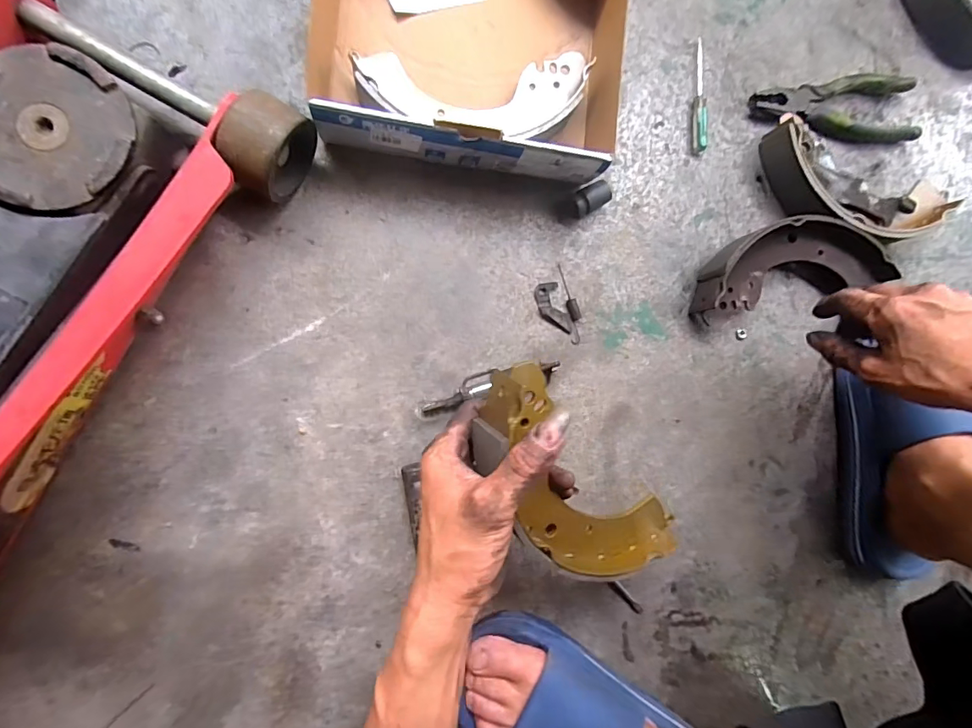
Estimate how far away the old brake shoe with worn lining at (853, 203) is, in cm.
48.8
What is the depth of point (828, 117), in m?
0.49
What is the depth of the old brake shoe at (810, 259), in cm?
47.4
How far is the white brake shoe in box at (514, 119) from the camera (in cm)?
41.6
